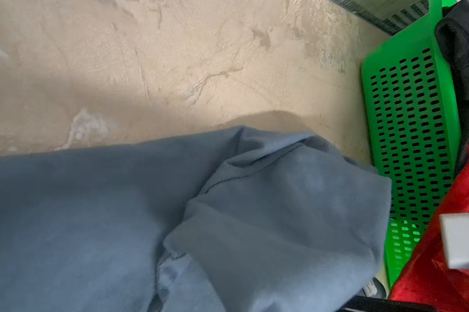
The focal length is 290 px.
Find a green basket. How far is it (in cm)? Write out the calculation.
Position in the image: (407, 75)
Endpoints: (370, 137), (460, 135)
Size in pixels = √((460 − 370)² + (137 − 135)²) = 90 px
True size ≈ 9.7 cm
Distance = focal length × true size / size in pixels = 290 × 9.7 / 90 = 31.3 cm
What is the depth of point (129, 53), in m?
0.17
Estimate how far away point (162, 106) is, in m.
0.18
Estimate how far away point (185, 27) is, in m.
0.19
